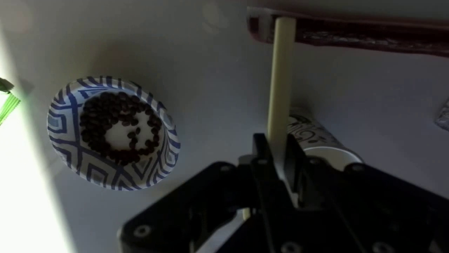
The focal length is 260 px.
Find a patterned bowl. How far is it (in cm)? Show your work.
Location: (67, 116)
Edge pixels: (47, 116), (179, 151)
Size in the image = sqrt((179 - 47)^2 + (151 - 116)^2) = 137 px
Actual size: about 14.3 cm
Distance = focal length * actual size / size in the image = 260 * 14.3 / 137 = 27.1 cm
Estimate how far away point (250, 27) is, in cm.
25.9
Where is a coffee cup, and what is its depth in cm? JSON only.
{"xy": [310, 131], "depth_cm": 22.0}
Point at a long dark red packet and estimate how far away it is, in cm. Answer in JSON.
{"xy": [350, 33], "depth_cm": 25.3}
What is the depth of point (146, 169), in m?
0.34
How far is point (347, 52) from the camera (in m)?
0.27
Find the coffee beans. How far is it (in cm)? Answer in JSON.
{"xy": [102, 119], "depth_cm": 31.0}
